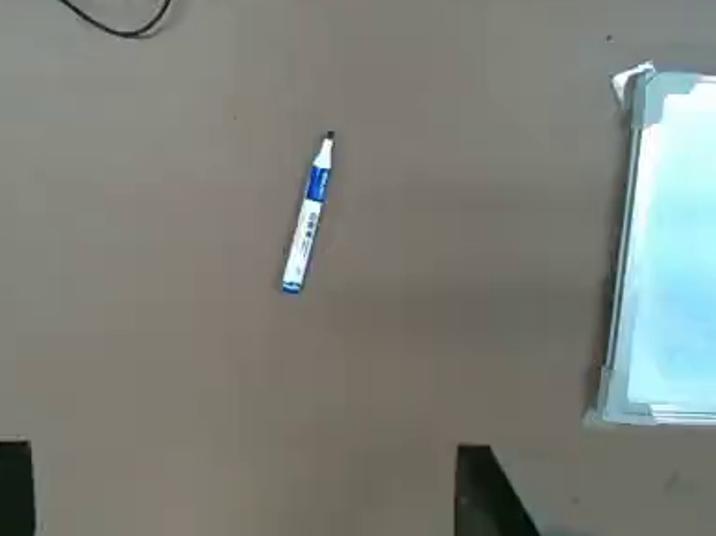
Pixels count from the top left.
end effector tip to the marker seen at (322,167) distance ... 44 cm
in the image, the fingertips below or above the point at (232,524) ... above
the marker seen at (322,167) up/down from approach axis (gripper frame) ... 4 cm up
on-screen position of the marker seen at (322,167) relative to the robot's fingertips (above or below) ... above
